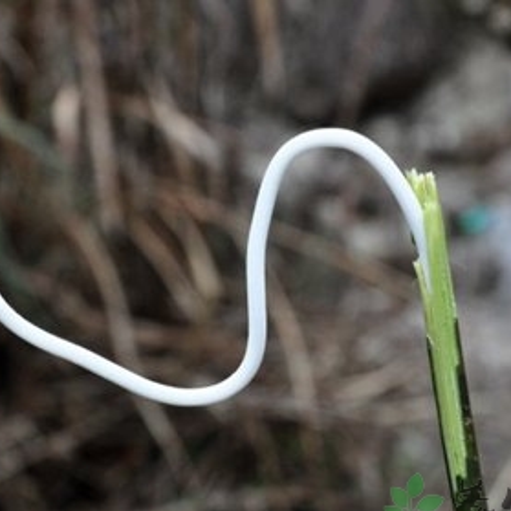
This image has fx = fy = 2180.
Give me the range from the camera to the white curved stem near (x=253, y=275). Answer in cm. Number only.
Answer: 28.4
